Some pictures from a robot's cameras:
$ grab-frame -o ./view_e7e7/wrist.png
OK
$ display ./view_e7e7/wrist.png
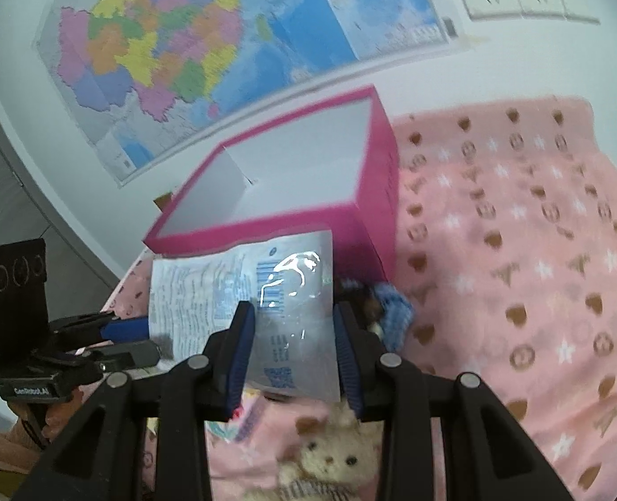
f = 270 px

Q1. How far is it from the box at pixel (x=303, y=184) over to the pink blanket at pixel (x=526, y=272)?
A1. 332 mm

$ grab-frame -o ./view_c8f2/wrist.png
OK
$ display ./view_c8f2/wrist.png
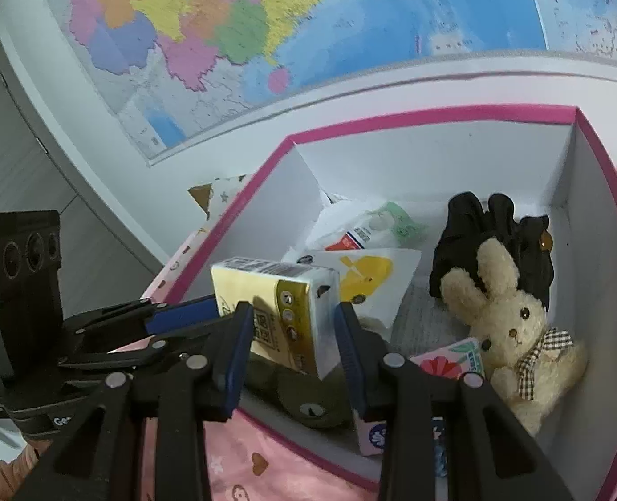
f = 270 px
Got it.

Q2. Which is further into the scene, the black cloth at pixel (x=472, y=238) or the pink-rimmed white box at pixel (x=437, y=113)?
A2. The pink-rimmed white box

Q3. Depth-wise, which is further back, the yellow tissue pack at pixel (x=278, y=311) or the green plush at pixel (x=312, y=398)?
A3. The green plush

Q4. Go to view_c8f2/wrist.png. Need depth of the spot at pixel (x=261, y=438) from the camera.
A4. 185 mm

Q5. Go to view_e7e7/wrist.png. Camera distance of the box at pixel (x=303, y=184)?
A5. 418 mm

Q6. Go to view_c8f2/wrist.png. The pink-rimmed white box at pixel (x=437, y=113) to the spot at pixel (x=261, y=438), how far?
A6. 299 mm

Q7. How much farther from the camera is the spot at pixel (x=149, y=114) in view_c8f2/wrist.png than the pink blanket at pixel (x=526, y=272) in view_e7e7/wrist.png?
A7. 250 mm

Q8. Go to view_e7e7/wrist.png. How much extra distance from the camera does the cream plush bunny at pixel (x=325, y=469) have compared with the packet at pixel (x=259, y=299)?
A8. 29 mm

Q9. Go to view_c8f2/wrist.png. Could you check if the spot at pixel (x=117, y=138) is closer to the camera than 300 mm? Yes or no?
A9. No

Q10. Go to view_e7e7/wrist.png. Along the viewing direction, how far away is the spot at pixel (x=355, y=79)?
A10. 333 mm

